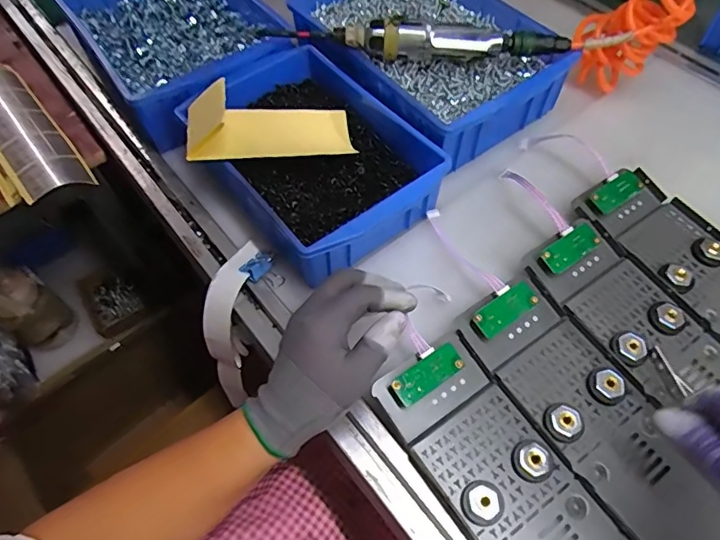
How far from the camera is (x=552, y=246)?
463 mm

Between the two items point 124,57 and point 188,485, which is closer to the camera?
point 188,485

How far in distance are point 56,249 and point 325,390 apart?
916 millimetres

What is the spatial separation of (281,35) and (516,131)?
0.949ft

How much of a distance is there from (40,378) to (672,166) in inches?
42.76

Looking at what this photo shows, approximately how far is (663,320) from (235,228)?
0.412m

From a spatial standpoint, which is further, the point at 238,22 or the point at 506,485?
the point at 238,22

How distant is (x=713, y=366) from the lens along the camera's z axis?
0.428 metres

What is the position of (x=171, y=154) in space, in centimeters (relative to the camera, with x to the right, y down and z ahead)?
(-21.9, -13.4, 58.3)

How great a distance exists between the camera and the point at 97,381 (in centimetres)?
92.1

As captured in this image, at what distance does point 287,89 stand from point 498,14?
26.1 centimetres

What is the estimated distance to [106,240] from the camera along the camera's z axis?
1.097 m

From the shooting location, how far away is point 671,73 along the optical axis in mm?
638

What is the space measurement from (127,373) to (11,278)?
0.905 ft

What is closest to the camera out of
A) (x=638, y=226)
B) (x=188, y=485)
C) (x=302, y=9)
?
(x=188, y=485)

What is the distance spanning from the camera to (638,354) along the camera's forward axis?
1.389ft

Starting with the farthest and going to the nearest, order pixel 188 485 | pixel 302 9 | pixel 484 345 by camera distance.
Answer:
1. pixel 302 9
2. pixel 484 345
3. pixel 188 485

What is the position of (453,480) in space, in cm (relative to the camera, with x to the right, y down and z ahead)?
(7.1, 16.0, 38.3)

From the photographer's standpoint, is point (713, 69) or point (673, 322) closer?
point (673, 322)

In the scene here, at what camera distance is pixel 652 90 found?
61.7cm

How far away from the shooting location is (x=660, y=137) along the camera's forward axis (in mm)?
584

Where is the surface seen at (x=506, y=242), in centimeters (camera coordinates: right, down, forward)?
(15.2, -2.8, 51.8)

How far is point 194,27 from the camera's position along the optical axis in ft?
2.141
